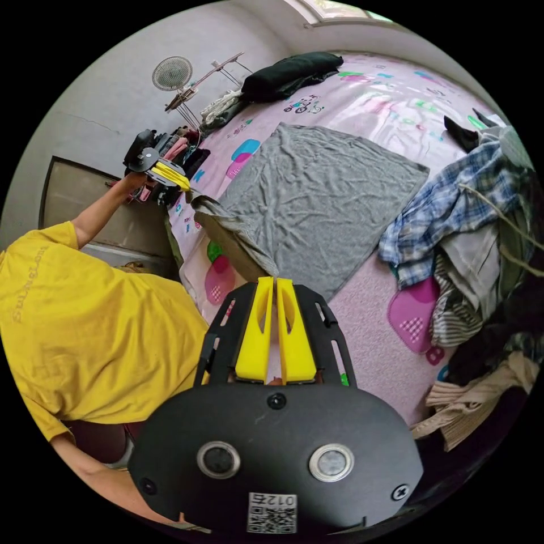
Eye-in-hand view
deeper of point (230, 351) and point (251, 198) = point (251, 198)
point (266, 224) depth (inches) = 15.1
distance from camera to point (305, 256) (inches) = 13.1
foreground pick, point (331, 234) vs point (373, 313) = point (373, 313)
depth reading for point (307, 277) (inches) = 12.8
point (331, 234) to point (230, 351) dist (inches) = 12.4
estimated 3D distance, point (251, 198) to point (307, 277) (inches) = 11.2
